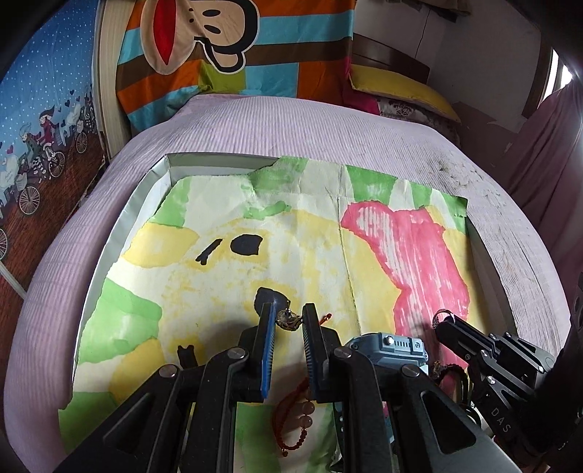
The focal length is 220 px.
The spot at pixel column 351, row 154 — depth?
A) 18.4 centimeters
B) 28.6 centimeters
B
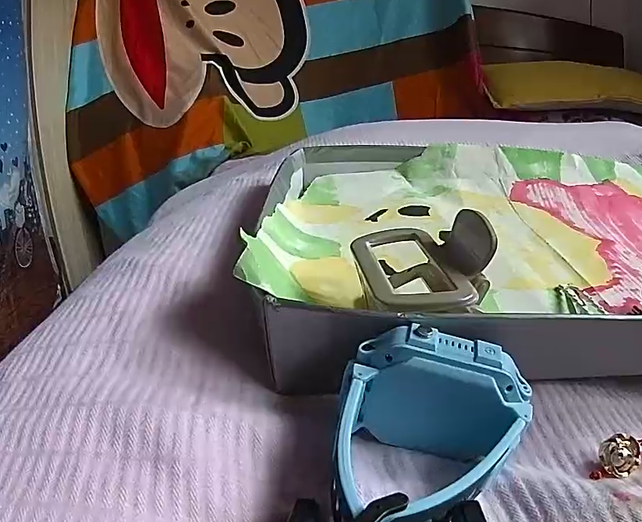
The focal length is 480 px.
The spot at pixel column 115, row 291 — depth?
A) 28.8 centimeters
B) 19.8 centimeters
B
